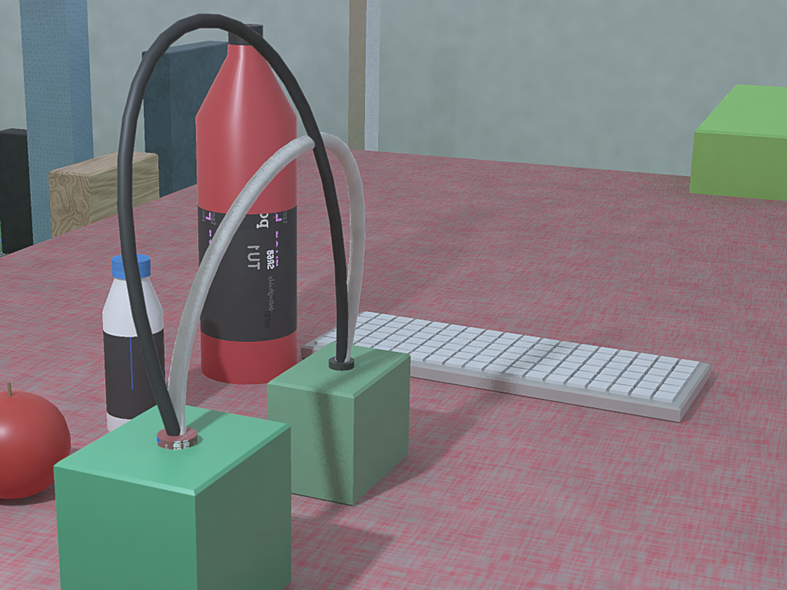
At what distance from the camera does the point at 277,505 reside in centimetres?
77.7

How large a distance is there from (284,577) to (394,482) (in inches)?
6.96

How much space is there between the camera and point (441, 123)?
438.0 centimetres

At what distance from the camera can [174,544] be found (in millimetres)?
697

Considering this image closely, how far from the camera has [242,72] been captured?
3.611 feet

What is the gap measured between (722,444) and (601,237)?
71.3 centimetres

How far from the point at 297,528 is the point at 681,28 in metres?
3.256

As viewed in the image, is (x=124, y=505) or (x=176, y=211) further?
(x=176, y=211)

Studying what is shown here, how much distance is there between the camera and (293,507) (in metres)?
0.916

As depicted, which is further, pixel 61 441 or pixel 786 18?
pixel 786 18

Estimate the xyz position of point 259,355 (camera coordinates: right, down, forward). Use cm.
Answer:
(-11.9, 5.3, 115.0)

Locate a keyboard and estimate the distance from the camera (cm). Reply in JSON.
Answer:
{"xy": [533, 366], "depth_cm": 117.3}

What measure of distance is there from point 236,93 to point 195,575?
51.4 cm

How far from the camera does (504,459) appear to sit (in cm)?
100.5

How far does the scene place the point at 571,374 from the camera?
3.771 feet

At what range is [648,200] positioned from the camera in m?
1.974

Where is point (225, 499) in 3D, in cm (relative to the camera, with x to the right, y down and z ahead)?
(-9.3, 11.3, 71.6)

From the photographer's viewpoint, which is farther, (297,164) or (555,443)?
(297,164)
